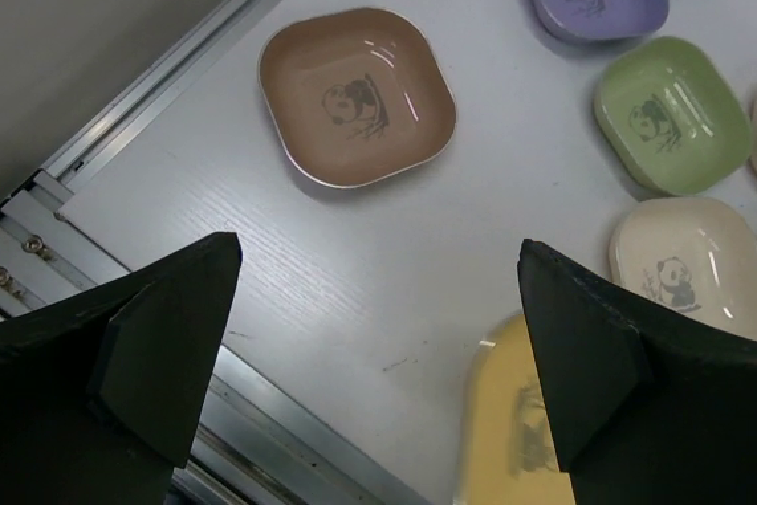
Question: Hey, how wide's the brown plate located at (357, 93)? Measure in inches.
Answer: 5.6 inches

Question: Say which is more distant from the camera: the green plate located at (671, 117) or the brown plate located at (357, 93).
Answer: the green plate

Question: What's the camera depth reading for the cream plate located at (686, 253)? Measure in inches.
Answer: 18.6 inches

